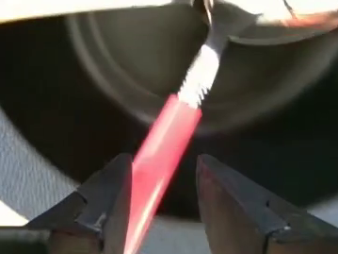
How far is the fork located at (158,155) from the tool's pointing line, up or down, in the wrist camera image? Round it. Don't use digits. up: one centimetre
